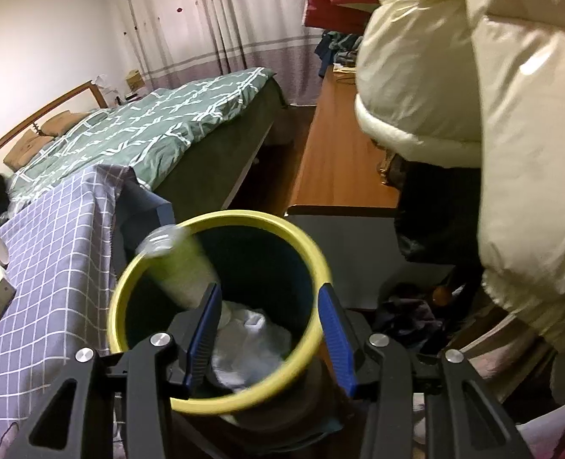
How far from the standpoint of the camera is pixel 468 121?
0.400 ft

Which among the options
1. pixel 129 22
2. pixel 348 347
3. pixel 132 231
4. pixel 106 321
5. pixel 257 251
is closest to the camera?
pixel 348 347

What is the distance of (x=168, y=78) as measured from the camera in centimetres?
253.3

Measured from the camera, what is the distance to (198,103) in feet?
4.05

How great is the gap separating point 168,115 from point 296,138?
3.777 feet

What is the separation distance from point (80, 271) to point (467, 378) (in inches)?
12.86

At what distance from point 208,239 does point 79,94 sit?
9.917ft

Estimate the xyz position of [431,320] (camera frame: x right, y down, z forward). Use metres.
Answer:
(0.345, 0.208, 0.506)

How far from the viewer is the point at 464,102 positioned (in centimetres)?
11.5

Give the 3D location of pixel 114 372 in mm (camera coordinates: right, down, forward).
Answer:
(-52, 45, 60)

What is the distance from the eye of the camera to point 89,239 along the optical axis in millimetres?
267

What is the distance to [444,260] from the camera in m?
0.26

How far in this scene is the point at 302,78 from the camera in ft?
7.67

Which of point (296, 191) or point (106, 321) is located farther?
point (296, 191)

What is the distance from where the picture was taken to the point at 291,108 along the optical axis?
8.314ft

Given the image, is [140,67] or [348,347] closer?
[348,347]

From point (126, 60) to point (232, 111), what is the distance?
268.3cm

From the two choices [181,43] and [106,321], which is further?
[181,43]

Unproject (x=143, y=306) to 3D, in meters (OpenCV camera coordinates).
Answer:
(-0.162, 0.091, 0.266)

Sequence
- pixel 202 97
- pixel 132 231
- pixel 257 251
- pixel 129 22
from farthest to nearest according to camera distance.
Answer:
pixel 129 22 → pixel 202 97 → pixel 132 231 → pixel 257 251

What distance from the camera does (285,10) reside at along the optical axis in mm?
1881

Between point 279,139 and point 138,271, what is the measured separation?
2.01 metres

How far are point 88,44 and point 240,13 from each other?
73.31 inches
